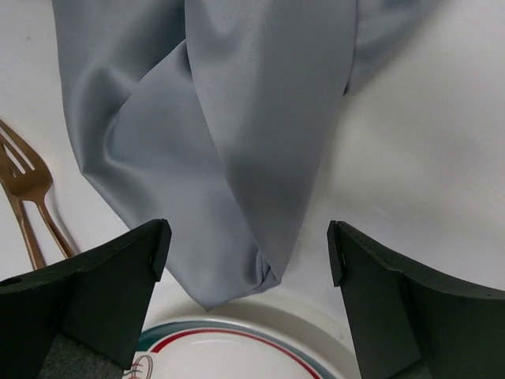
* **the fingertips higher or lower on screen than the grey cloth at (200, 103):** lower
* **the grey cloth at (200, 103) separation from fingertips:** 6 cm
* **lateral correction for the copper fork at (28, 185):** left by 15 cm
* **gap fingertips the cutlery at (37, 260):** 20 cm
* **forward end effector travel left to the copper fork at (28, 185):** 6 cm
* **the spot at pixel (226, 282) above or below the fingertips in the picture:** below
